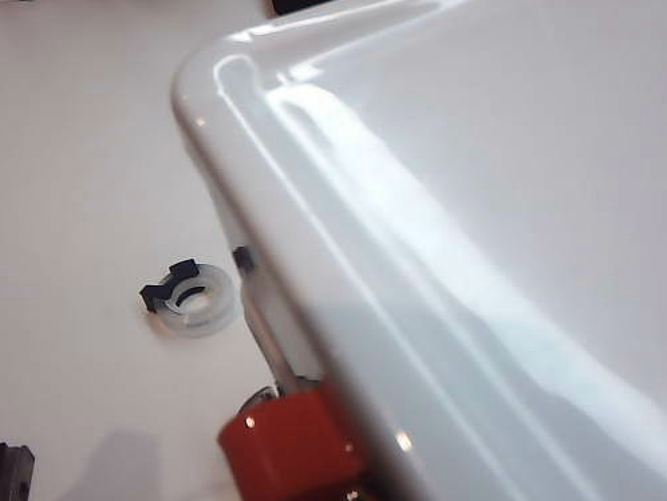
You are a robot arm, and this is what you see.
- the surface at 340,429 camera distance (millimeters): 58
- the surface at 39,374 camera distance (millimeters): 381
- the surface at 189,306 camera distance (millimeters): 406
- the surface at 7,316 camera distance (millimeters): 418
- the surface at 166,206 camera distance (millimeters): 482
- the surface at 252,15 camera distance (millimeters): 706
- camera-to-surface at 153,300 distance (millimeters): 401
